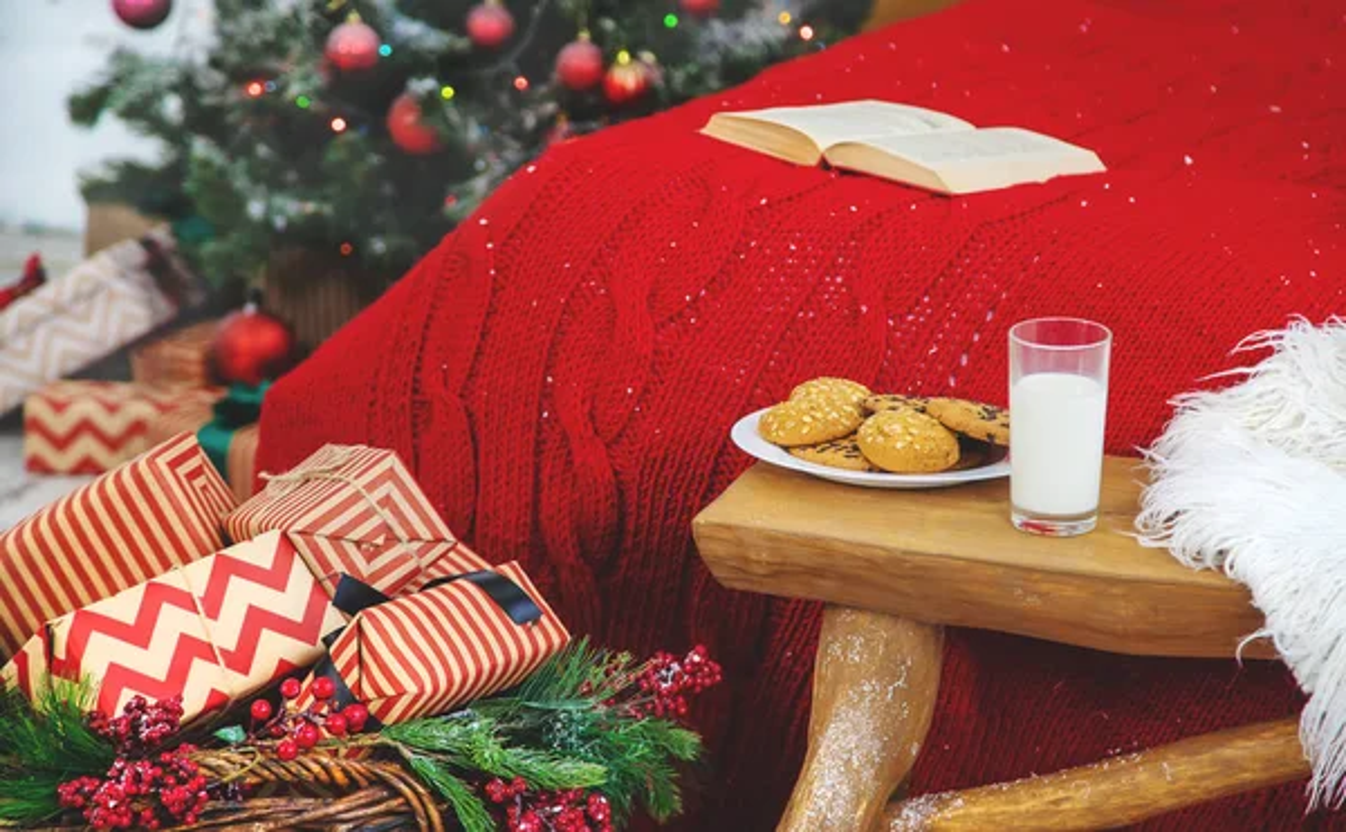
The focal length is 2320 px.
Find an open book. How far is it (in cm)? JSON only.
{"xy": [905, 146], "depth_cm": 171.6}
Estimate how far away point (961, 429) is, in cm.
137.5
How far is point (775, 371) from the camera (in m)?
1.579
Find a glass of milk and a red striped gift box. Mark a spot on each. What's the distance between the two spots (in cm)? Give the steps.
Glass of milk: at (1057, 424), depth ≈ 129.3 cm
Red striped gift box: at (440, 649), depth ≈ 133.3 cm
Gap across the image ≈ 37.2 cm
Depth gap = 133.3 - 129.3 = 4.0 cm
Distance = √(gap across the image² + depth gap²) = √(37.2² + 4.0²) = 37.4 cm
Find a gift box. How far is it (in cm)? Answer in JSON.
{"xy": [357, 521], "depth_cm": 143.8}
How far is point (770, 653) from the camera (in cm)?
157.0
